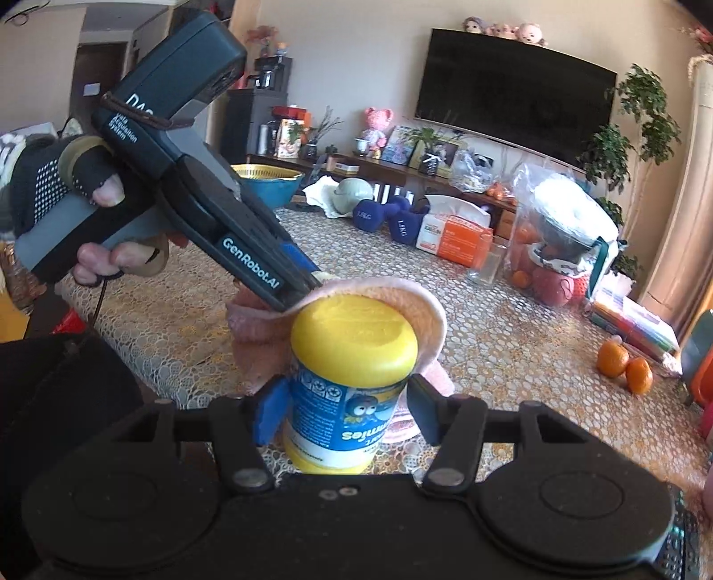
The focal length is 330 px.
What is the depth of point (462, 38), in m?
1.454
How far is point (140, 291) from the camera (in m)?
0.332
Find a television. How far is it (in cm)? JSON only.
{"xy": [533, 97], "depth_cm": 137.2}
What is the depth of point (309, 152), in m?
2.317
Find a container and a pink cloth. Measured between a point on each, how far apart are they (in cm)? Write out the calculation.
Container: at (355, 351), depth: about 11.7 cm
Pink cloth: at (261, 331), depth: about 17.4 cm
Difference across the image: about 5.0 cm
Depth difference = 17.4 - 11.7 = 5.7 cm
Total distance = sqrt(difference across the image^2 + depth difference^2) = sqrt(5.0^2 + 5.7^2) = 7.6 cm
